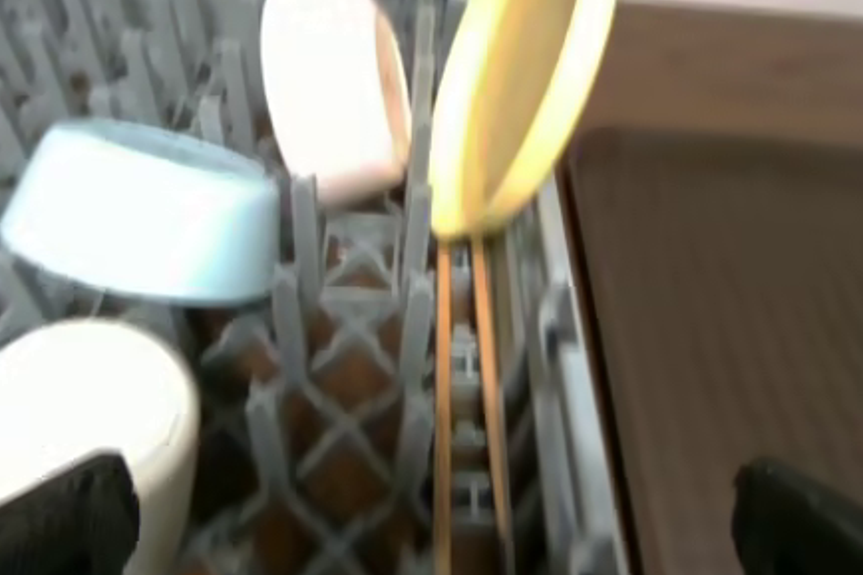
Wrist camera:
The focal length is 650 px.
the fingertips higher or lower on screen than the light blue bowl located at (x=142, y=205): lower
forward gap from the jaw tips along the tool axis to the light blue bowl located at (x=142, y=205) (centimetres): 15.3
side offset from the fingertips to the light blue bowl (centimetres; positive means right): -10.6
